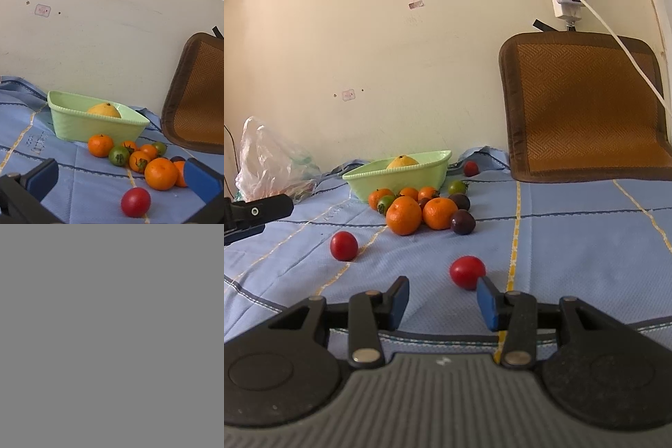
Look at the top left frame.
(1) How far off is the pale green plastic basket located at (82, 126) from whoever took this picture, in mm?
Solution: 336
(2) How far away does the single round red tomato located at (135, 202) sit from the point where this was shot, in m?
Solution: 0.201
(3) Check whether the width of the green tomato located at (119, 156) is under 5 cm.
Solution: yep
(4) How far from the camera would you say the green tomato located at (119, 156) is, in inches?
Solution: 11.8
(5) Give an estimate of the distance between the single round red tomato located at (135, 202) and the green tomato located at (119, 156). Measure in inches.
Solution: 4.0
